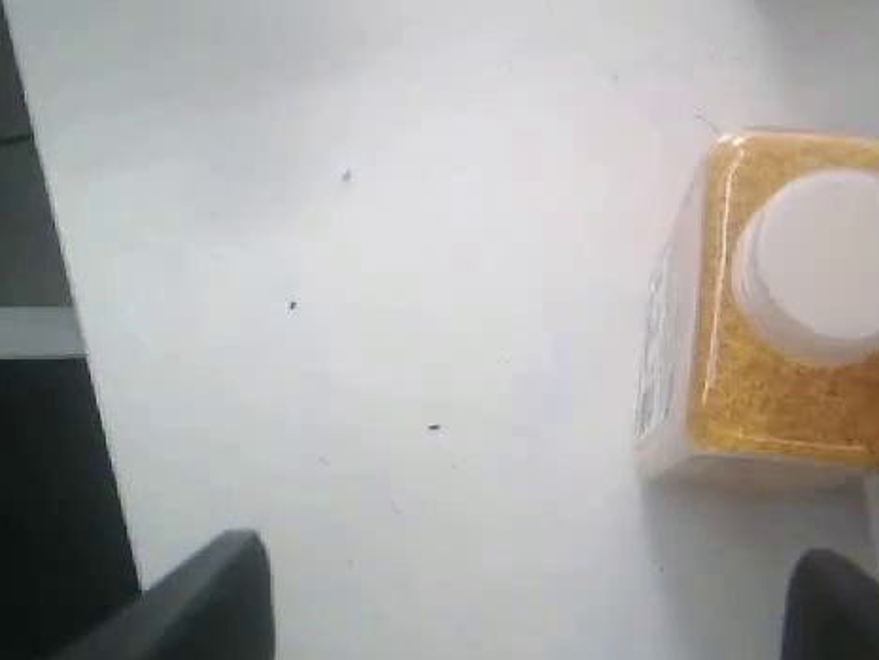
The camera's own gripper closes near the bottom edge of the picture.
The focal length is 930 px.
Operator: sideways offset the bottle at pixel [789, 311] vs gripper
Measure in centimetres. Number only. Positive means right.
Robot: +5.7
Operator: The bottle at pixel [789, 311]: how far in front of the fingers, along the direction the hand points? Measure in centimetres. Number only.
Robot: 9.8
